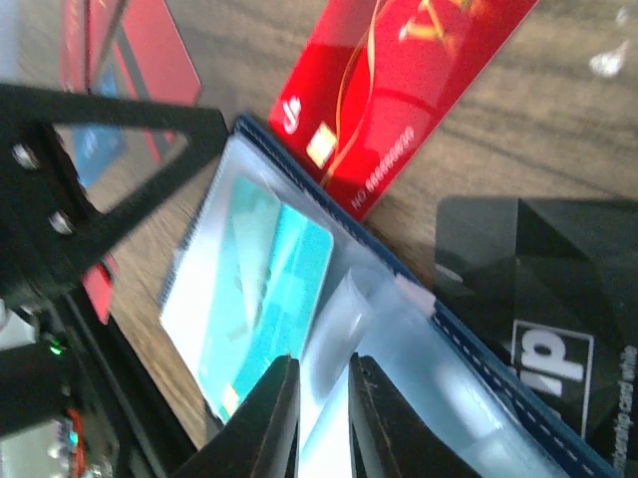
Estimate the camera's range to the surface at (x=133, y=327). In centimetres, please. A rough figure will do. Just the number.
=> 24
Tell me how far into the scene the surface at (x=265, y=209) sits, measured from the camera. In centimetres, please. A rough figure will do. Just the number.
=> 13
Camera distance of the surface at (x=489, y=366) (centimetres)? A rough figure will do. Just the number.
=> 9
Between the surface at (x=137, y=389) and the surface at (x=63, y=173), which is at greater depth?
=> surface at (x=137, y=389)
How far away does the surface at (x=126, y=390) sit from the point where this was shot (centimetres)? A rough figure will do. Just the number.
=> 26
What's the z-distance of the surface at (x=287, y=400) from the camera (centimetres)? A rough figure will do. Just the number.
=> 7
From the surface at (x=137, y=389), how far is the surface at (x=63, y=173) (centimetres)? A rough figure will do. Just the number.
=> 18
